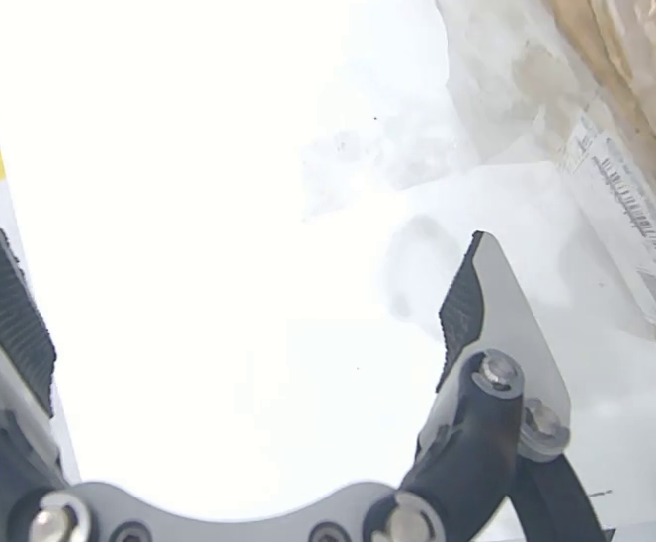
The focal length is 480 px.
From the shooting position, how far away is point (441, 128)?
0.269 metres

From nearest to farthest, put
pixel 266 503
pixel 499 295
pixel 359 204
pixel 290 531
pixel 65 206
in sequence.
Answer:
pixel 290 531 < pixel 499 295 < pixel 359 204 < pixel 266 503 < pixel 65 206

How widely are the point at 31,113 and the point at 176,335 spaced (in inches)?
10.08

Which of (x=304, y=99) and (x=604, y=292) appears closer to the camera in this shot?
(x=604, y=292)

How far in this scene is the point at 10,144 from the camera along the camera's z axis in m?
0.396

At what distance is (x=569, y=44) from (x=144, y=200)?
306mm

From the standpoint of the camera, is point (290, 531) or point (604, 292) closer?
point (290, 531)

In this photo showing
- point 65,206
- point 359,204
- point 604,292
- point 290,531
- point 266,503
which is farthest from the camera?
point 65,206

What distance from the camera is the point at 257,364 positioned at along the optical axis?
322 millimetres

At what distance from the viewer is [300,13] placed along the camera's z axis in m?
0.288

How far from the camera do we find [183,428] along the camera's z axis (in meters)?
0.347

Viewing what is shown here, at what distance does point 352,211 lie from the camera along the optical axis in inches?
11.45

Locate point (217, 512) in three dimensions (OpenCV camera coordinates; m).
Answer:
(-0.078, 0.171, 0.342)

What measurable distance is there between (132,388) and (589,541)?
0.341 metres

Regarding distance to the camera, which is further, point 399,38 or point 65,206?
point 65,206

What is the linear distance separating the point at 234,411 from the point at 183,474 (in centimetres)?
7.0

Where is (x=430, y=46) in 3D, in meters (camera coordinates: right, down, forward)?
(0.058, -0.126, 0.266)

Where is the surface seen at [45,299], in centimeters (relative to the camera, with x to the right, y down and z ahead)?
(-25.1, 2.8, 39.1)

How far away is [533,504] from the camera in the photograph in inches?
3.67

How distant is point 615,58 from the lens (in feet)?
0.332

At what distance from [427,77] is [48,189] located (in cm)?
32.6

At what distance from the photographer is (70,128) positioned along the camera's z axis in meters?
0.366

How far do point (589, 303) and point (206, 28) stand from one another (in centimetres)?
28.8
